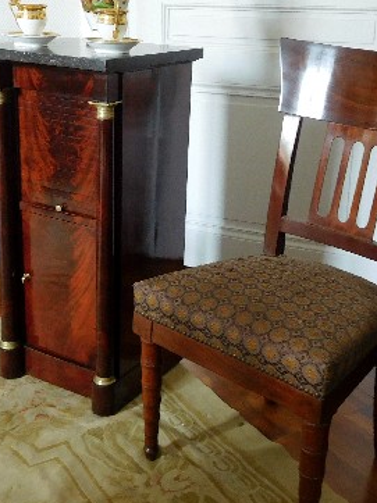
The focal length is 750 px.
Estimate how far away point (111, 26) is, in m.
1.864
